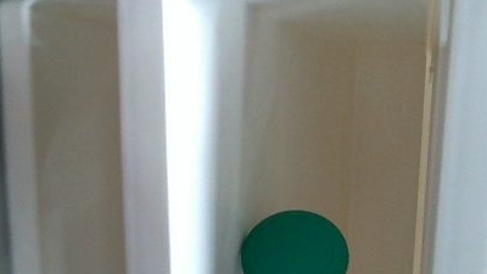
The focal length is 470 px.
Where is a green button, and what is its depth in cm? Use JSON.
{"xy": [295, 251], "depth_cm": 18.1}
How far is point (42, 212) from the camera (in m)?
0.16
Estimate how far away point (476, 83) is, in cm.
9.5
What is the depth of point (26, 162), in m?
0.15
